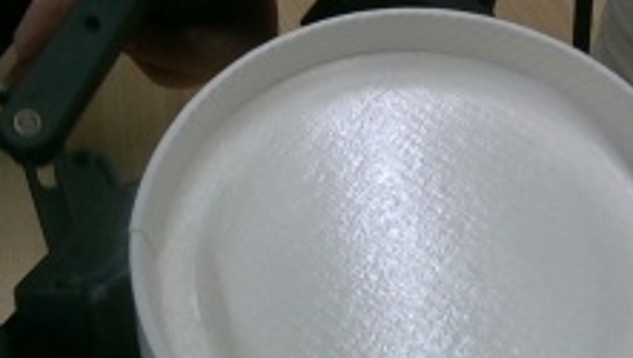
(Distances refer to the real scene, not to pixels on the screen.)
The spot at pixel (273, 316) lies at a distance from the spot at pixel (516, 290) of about 3.1 centimeters.
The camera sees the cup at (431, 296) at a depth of 7.9 centimeters.
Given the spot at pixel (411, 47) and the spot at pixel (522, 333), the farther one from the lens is the spot at pixel (411, 47).
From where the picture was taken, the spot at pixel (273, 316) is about 7.8 centimeters away.
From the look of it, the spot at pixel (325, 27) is 9.5 centimeters from the camera.
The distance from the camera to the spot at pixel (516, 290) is 7.9 centimeters.
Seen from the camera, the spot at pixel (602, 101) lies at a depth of 8.9 centimeters.
